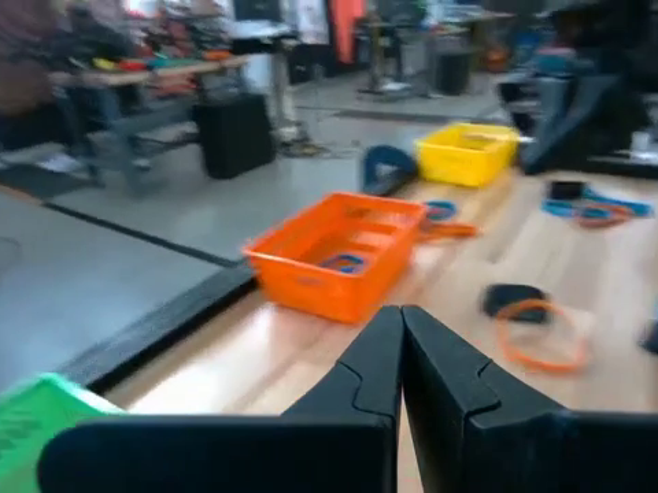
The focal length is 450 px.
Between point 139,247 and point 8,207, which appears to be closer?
point 139,247

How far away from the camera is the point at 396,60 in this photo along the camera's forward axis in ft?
18.182

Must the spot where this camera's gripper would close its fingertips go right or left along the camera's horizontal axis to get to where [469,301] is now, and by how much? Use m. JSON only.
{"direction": "right", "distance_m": 0.103}

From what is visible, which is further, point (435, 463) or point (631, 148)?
point (631, 148)

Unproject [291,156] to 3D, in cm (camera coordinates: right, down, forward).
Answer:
(-33.1, -81.0, 405.5)

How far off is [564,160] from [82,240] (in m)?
2.982

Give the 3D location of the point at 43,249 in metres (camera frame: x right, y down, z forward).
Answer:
(-1.663, 0.020, 2.711)

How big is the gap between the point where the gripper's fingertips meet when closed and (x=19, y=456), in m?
0.253

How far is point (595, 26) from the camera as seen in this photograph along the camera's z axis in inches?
11.93

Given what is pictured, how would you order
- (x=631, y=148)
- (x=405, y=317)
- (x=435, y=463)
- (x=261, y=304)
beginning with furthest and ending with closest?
(x=261, y=304) > (x=631, y=148) > (x=405, y=317) > (x=435, y=463)

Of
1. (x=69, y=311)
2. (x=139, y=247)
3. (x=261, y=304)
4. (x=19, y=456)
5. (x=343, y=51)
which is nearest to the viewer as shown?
(x=19, y=456)

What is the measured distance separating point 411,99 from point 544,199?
18.485 feet

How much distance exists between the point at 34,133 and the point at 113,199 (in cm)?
151.6

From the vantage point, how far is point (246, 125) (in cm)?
362.9

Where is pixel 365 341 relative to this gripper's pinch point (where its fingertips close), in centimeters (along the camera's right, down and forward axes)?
(-1.2, -0.2, -2.6)

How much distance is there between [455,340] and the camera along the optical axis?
82mm

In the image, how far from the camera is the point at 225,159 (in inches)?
140.39

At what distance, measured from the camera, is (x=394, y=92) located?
5.764m

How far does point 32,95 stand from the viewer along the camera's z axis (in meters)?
4.146

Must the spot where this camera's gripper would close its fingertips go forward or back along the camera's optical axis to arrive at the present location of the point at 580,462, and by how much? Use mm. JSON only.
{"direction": "back", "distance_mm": 74}

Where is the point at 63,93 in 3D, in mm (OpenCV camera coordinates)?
(-1957, -1133, 3433)

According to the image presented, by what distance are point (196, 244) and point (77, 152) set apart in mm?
2208

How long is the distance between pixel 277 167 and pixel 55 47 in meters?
1.751

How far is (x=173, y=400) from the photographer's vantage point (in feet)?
1.013

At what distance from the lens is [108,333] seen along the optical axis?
6.199ft

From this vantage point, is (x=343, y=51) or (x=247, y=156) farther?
(x=343, y=51)

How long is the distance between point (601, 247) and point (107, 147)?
153.22 inches
